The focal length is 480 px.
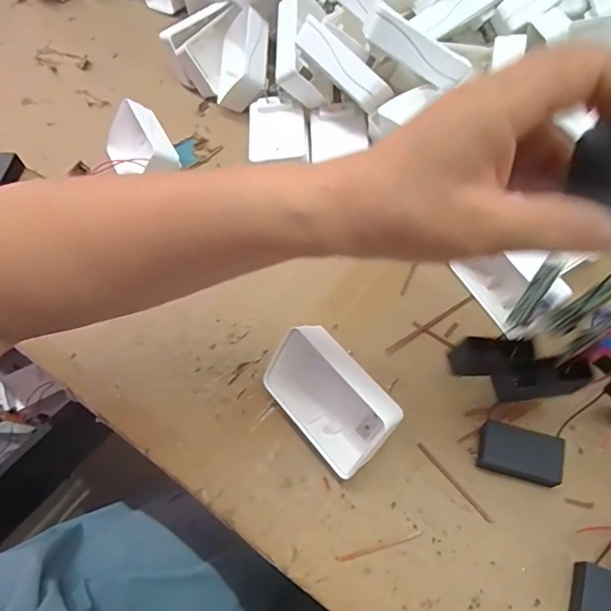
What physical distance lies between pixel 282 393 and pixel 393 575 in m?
0.129

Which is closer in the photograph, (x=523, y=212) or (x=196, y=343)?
(x=523, y=212)

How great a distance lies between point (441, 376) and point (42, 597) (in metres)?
0.344

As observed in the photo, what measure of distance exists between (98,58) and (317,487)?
0.568m

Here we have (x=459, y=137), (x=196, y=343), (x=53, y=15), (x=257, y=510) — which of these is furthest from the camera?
(x=53, y=15)

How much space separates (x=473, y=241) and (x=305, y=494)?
19.9cm

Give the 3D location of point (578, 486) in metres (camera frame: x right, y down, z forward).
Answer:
(0.173, 0.114, 0.288)

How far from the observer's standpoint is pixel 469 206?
17.0 cm

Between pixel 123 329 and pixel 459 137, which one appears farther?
pixel 123 329

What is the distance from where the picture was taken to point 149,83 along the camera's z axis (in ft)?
1.804

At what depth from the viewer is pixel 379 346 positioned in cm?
35.0

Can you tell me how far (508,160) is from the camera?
17.4 centimetres

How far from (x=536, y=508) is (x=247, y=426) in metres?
0.193

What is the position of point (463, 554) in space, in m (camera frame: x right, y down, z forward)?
(0.094, 0.148, 0.273)

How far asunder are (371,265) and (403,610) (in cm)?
23.9

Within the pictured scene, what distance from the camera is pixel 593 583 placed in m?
0.246

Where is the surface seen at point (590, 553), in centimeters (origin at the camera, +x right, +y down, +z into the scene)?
(16.7, 14.5, 26.4)

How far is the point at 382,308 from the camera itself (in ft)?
1.210

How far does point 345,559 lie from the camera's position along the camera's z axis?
0.276 meters

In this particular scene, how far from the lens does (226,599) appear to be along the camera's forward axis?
445 mm

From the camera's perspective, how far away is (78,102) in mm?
547

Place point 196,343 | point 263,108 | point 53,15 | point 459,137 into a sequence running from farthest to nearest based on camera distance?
point 53,15
point 263,108
point 196,343
point 459,137

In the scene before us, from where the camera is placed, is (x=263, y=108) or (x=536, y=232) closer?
(x=536, y=232)
